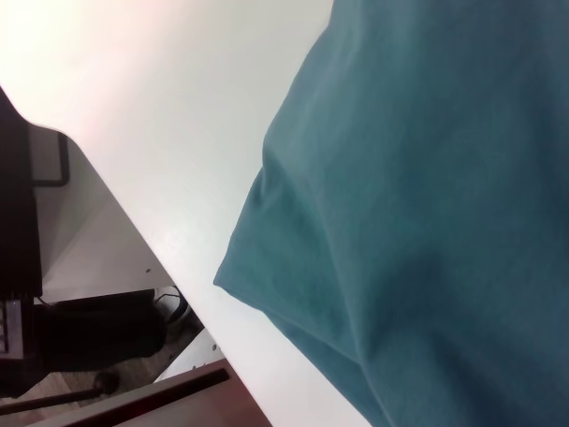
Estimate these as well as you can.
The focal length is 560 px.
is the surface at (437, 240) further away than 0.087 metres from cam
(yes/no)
Yes

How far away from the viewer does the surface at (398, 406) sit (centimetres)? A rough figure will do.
Maybe 21 centimetres.

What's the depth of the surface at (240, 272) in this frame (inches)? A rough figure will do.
The surface at (240, 272) sits about 11 inches away.

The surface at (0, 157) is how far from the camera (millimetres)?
Approximately 631 millimetres.

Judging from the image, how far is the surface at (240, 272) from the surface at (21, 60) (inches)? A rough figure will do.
Somewhere around 9 inches.

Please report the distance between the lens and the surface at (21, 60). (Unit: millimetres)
Estimated at 375 millimetres.

